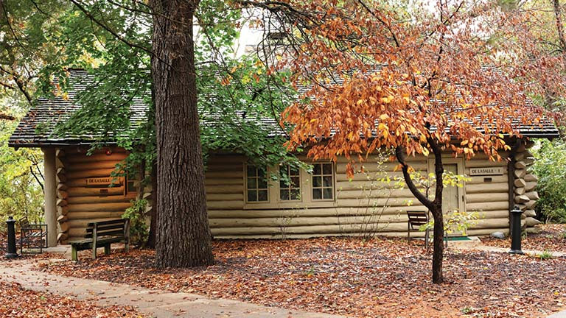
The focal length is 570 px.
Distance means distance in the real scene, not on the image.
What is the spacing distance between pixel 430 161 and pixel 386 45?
8278 mm

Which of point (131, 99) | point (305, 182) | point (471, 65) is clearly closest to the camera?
point (471, 65)

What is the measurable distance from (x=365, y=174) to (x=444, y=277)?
685 centimetres

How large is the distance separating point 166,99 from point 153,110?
104 inches

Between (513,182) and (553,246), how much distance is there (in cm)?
238

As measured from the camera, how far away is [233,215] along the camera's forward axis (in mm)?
16297

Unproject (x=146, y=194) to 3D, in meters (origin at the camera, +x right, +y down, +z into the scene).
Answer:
(-3.74, 0.98, 15.60)

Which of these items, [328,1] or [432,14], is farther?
[432,14]

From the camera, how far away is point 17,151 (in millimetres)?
20297

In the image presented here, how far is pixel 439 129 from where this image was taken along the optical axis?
322 inches

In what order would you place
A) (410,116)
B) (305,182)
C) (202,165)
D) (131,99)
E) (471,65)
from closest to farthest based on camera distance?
(410,116) < (471,65) < (202,165) < (131,99) < (305,182)

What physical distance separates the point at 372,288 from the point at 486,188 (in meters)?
8.72

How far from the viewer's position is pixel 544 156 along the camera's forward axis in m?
20.1

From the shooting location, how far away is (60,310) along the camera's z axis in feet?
24.6

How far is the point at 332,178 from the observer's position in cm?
1636

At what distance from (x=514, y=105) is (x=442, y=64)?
1.79 meters

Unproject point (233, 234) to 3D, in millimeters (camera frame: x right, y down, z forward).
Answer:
(-1416, 2150, 16250)

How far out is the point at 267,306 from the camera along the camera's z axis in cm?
791

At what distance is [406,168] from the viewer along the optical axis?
874cm

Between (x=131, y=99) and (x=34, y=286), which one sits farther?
(x=131, y=99)

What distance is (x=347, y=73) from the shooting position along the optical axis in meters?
9.12

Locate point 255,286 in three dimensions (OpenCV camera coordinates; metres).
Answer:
(-0.44, 2.06, 9.19)
